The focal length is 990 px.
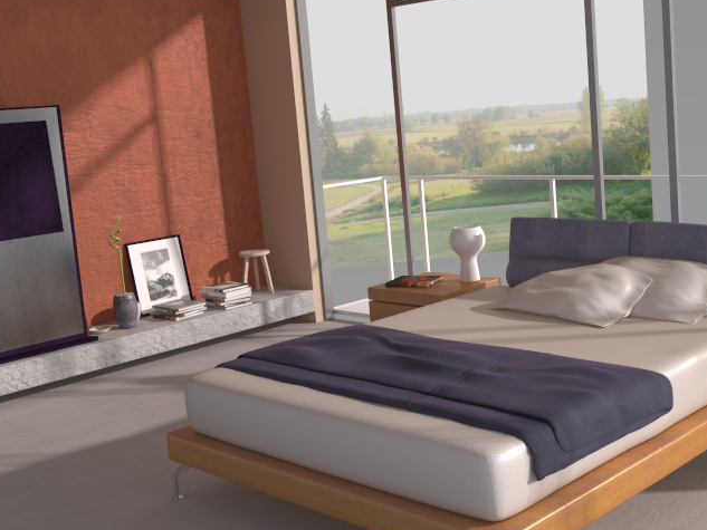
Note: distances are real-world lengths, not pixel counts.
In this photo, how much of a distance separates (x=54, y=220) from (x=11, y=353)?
888mm

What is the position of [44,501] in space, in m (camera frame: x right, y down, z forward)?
(-1.42, 1.09, 4.76)

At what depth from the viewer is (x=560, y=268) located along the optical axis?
17.9 feet

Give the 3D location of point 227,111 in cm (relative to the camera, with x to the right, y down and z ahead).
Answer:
(-101, -124, 802)

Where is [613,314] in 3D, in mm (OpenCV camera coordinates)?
(1264, 240, 4738)

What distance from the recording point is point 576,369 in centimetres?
384

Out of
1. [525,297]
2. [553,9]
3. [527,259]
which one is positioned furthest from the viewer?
[553,9]

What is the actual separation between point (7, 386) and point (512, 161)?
1982 centimetres

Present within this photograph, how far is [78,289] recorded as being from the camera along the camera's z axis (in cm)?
676

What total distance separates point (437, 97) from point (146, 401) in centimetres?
1927

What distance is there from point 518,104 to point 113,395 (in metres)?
19.7

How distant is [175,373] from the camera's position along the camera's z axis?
22.5 feet

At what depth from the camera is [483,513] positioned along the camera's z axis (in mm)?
3255

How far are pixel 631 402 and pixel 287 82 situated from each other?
15.8 feet

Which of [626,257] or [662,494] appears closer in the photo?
[662,494]

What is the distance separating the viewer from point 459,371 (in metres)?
3.95

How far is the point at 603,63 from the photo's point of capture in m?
24.6

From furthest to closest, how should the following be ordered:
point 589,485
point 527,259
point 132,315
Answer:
point 132,315
point 527,259
point 589,485

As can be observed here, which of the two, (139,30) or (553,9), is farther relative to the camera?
(553,9)

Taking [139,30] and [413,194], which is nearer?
[139,30]

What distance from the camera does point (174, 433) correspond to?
4561 millimetres

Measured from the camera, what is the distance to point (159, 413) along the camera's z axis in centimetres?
597

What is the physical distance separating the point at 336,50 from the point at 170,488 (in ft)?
67.3
